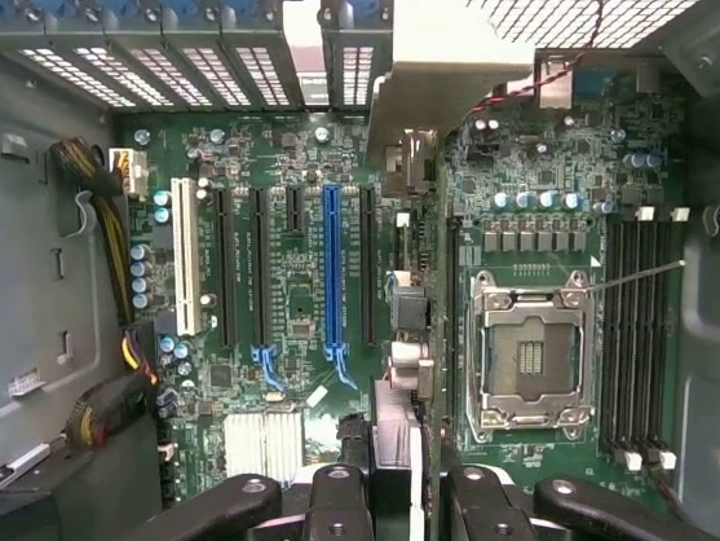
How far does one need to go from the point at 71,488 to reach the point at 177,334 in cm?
9.9

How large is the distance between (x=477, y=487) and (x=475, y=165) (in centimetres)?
22.1

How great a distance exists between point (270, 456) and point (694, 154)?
300 millimetres

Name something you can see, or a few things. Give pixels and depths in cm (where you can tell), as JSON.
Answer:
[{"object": "green circuit-card gpu", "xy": [409, 295]}, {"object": "green motherboard", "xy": [278, 295], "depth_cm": 29.4}]

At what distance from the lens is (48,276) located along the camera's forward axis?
226 mm

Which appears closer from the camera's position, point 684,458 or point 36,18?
point 36,18

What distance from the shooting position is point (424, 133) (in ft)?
0.402

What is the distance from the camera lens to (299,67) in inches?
8.73

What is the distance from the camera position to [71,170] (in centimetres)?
22.1

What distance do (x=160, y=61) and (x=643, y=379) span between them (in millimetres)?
306

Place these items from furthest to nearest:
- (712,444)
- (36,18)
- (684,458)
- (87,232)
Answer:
(684,458)
(712,444)
(87,232)
(36,18)

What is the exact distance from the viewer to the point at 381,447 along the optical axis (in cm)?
12.5

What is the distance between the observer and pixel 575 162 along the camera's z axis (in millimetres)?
294

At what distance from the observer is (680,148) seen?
0.968ft

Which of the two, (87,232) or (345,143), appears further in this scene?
(345,143)

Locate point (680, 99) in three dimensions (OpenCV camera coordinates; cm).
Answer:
(18.7, -10.0, 29.4)

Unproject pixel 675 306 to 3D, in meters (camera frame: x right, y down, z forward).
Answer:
(0.189, 0.021, 0.300)

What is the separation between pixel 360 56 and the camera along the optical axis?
0.680 feet
